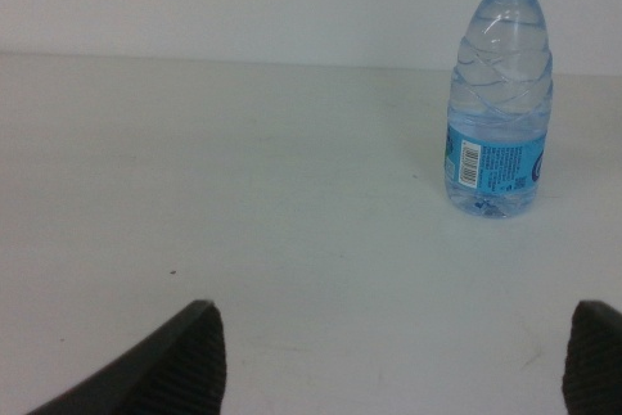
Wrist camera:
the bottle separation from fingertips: 244 millimeters
